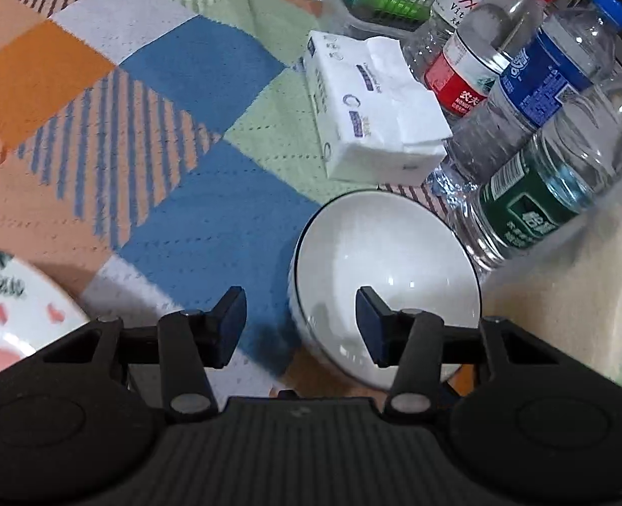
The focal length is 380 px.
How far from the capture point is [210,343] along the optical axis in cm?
10.4

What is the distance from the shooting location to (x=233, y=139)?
0.930 feet

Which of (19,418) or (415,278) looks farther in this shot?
(415,278)

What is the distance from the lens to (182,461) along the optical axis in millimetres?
48

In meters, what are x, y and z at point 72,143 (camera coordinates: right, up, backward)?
(-0.178, 0.077, -0.231)

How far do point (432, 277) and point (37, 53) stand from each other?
391 millimetres

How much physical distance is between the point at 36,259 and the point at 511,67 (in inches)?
14.01

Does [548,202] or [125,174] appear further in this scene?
[125,174]

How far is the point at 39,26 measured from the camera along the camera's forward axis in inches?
10.09

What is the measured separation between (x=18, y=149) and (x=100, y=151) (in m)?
0.071

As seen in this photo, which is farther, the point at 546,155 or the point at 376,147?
the point at 376,147

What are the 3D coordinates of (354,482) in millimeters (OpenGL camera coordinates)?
(6, -33, -47)

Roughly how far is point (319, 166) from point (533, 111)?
0.174 metres

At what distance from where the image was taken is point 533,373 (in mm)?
67

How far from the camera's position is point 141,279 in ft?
0.711

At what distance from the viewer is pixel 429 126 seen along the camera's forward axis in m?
0.279

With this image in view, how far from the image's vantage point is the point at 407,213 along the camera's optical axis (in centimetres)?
23.7

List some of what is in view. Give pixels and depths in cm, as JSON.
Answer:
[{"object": "bowl", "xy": [387, 279], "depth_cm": 24.7}]
